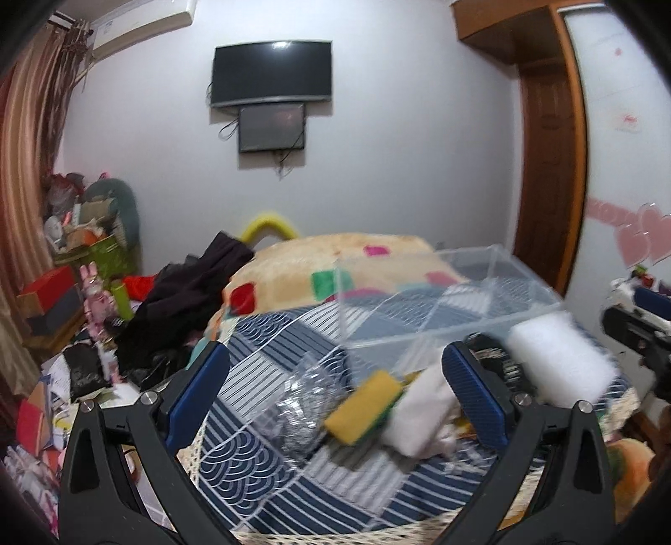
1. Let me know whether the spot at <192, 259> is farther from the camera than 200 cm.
no
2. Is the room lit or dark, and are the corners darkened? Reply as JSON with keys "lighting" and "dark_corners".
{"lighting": "lit", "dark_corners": true}
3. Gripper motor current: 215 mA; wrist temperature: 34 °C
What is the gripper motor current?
215 mA
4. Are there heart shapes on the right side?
Yes, pink hearts
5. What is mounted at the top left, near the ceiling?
An air conditioner
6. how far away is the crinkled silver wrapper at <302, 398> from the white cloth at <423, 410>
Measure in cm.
Around 9.9 cm, point to point.
